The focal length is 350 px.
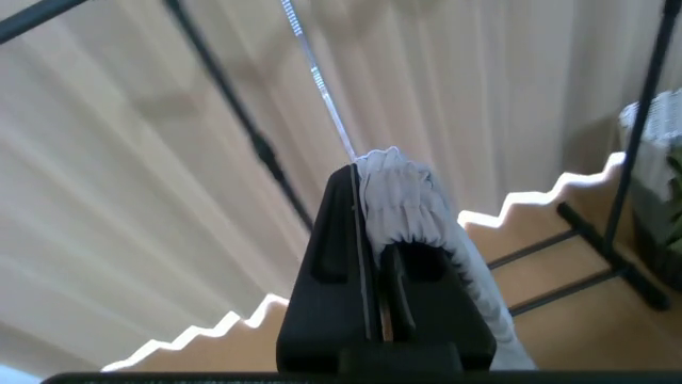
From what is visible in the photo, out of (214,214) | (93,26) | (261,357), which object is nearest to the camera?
(93,26)

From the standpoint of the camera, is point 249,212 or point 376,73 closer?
point 376,73

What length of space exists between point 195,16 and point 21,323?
1153mm

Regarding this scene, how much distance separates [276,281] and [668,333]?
43.47 inches

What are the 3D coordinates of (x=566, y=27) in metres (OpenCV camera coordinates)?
(0.555, -0.390, 0.830)

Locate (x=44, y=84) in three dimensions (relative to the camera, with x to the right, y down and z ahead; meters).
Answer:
(-0.590, -0.212, 0.706)

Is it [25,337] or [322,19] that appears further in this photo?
[25,337]

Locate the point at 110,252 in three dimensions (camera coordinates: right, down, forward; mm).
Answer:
(-643, 179, 992)

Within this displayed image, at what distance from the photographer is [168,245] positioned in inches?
40.42

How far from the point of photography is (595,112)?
1016mm

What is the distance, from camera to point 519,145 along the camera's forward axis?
41.73 inches

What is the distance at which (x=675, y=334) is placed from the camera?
847mm

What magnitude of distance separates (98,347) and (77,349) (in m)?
0.071

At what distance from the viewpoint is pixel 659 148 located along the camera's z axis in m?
0.723

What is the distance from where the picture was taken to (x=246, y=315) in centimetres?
130.9

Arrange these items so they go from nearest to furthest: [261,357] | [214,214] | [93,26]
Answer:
[93,26] < [214,214] < [261,357]

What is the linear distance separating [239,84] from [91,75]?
28.8 centimetres

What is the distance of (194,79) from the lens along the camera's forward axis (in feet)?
2.409

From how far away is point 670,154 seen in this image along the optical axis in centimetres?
68.1

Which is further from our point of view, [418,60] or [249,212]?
[249,212]

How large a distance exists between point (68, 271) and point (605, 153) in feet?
5.608

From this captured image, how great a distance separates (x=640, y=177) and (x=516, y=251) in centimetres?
41.1

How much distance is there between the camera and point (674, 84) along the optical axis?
99.4 centimetres
